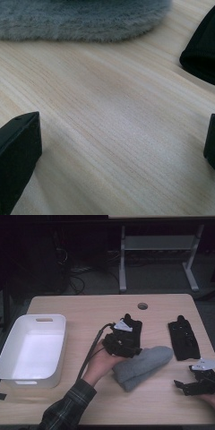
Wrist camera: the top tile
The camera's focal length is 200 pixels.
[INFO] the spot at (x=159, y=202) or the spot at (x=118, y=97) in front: spot at (x=159, y=202)
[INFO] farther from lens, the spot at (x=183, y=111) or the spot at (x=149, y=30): spot at (x=149, y=30)
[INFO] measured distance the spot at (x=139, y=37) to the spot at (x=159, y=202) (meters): 0.11
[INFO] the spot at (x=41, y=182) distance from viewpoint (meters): 0.09
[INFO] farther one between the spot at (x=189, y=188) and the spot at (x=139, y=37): spot at (x=139, y=37)
